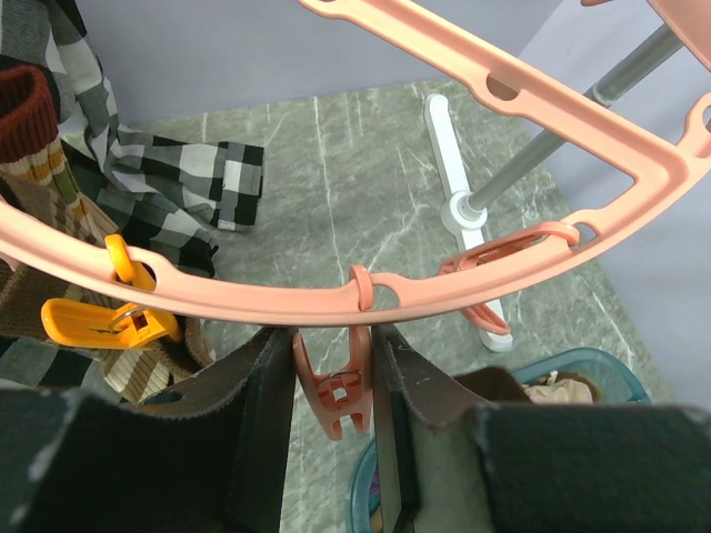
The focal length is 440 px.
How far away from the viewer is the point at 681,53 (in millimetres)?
511

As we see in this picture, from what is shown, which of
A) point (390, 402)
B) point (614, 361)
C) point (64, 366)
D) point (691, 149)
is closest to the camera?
point (390, 402)

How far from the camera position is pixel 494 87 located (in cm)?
13.5

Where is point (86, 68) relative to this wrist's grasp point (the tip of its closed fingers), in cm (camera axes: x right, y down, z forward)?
(-20.5, -17.6, 19.0)

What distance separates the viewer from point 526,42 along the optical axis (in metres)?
0.68

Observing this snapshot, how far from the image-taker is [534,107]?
13.3 centimetres

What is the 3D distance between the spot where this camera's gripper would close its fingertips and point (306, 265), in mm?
366

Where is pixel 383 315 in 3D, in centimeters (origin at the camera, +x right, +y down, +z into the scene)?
(0.8, 1.2, 11.1)

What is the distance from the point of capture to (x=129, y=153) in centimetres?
47.0

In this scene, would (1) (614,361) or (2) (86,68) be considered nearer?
(2) (86,68)

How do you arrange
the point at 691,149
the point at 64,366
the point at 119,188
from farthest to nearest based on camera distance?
the point at 119,188 > the point at 64,366 > the point at 691,149

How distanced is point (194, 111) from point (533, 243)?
1.663ft

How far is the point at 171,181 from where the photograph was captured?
483 millimetres

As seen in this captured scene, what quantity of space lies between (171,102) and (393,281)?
0.49 metres

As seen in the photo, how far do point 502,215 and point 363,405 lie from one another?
53.7cm

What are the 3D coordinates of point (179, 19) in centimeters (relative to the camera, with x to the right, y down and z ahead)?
(-16.8, -24.1, 41.4)

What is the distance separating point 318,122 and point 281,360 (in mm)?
534

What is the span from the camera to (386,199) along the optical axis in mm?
575

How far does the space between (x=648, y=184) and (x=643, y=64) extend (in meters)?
0.27

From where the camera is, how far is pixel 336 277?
0.52m

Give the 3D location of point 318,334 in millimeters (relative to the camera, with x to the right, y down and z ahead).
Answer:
(-40, 73, 489)

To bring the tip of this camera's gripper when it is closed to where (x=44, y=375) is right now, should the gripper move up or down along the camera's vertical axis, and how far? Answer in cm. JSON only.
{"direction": "down", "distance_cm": 8.0}

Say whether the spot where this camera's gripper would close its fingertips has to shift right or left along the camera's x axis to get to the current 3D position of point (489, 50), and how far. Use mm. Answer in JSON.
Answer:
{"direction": "right", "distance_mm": 46}

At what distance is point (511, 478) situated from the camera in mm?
33

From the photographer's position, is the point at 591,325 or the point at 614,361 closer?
the point at 614,361

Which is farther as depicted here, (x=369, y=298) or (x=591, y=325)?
(x=591, y=325)
